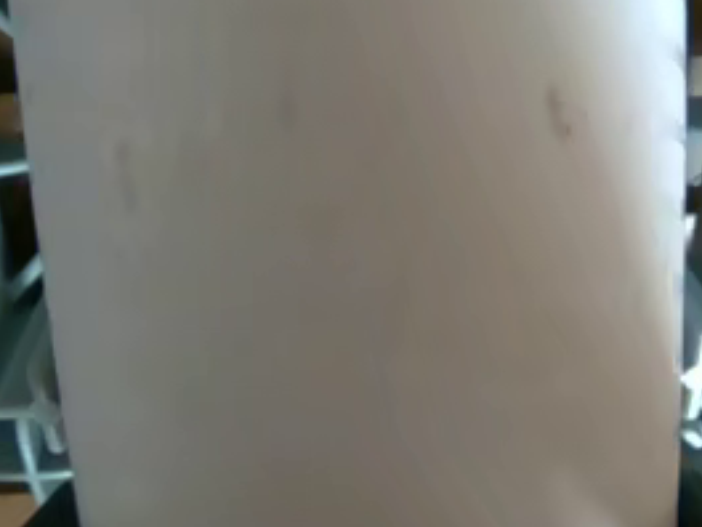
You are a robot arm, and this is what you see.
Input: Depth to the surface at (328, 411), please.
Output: 7.0 centimeters.
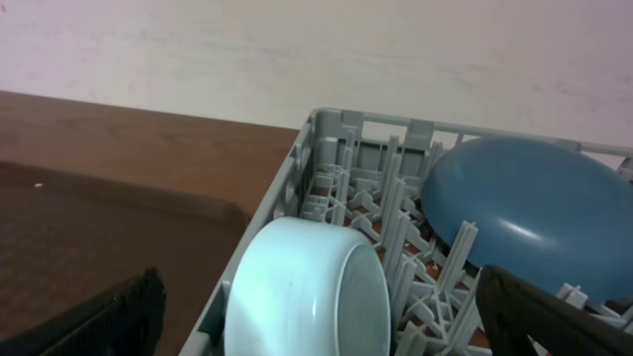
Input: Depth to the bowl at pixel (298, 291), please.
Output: 14.7 centimeters.
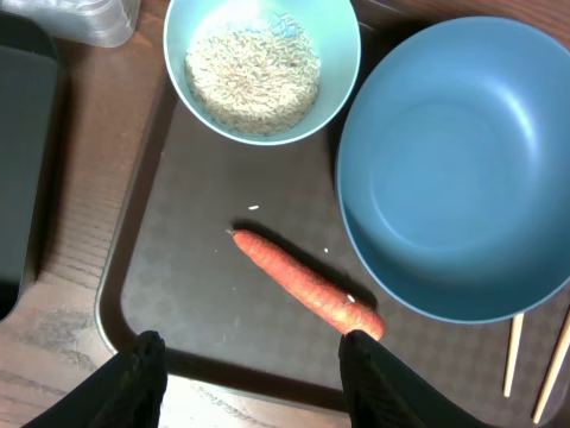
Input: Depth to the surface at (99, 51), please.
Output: 25.4 centimeters.
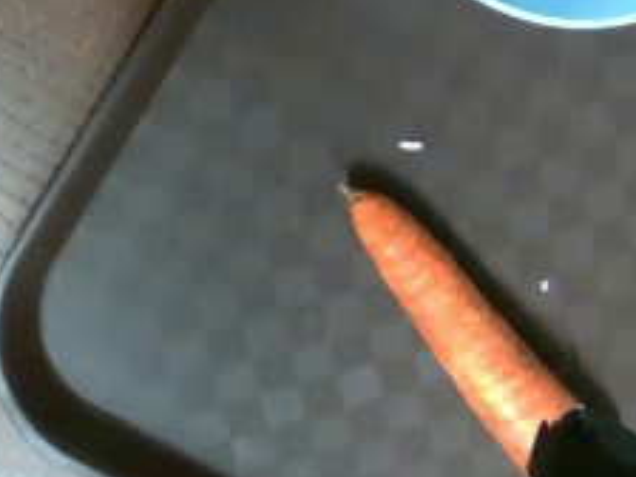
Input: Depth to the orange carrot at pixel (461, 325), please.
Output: 28.2 centimeters.
